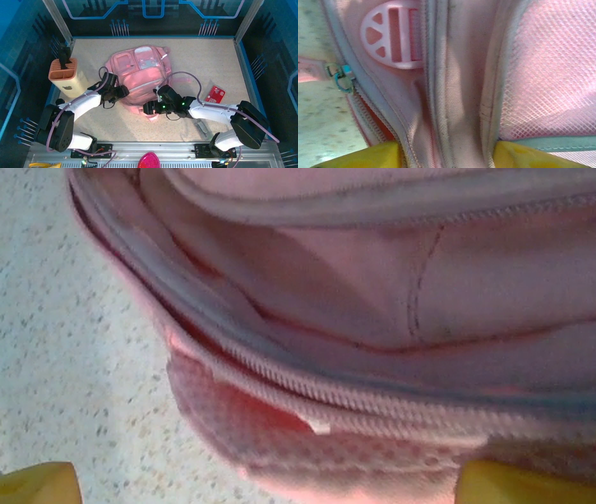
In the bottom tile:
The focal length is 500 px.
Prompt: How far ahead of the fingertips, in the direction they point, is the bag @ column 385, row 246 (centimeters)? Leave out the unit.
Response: 3.3

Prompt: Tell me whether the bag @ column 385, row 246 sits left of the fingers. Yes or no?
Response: no

